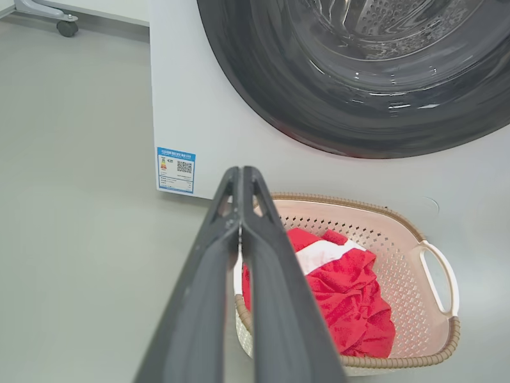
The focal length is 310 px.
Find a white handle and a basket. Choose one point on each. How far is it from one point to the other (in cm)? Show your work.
White handle: pixel (426, 246), depth ≈ 46.6 cm
Basket: pixel (372, 225), depth ≈ 52.2 cm
Gap in the image plane ≈ 6.2 cm
Depth gap = 52.2 − 46.6 = 5.6 cm
Distance = √(gap in the image plane² + depth gap²) = √(6.2² + 5.6²) = 8.4 cm
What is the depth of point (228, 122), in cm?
47.4
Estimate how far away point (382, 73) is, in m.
0.427
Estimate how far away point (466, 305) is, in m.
0.586
